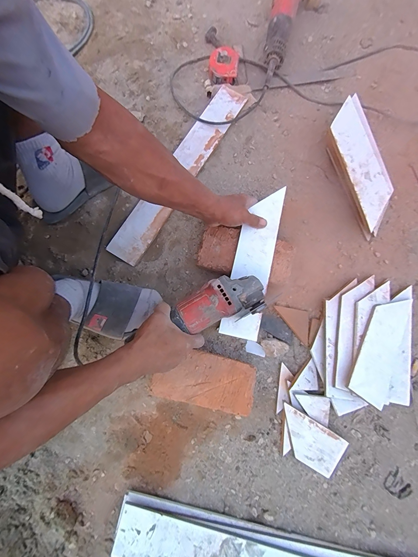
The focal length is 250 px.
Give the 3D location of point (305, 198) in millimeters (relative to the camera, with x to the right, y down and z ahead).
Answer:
(223, -186, 585)

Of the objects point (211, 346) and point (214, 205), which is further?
point (211, 346)

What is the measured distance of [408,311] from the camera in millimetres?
517

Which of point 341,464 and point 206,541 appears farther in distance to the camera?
point 341,464

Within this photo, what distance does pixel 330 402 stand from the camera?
18.54 inches

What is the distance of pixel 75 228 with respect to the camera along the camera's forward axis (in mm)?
567

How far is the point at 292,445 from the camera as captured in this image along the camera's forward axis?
450 millimetres

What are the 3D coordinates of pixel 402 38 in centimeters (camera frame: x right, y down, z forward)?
(52.7, -65.5, 68.9)

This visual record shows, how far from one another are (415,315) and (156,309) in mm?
540

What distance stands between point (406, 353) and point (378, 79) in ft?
2.233

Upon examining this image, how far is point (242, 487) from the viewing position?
17.78 inches

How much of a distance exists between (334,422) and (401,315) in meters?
0.249

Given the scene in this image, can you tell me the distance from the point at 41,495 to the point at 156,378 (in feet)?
0.950

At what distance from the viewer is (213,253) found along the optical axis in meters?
0.507

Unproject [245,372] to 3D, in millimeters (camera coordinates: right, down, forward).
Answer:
(67, 172, 462)

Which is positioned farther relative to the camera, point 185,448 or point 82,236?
point 82,236

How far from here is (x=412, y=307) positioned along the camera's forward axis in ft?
1.732

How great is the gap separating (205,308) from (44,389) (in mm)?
231

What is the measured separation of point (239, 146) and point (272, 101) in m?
0.162

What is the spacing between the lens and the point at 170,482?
0.454 metres

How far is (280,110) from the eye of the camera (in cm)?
64.6
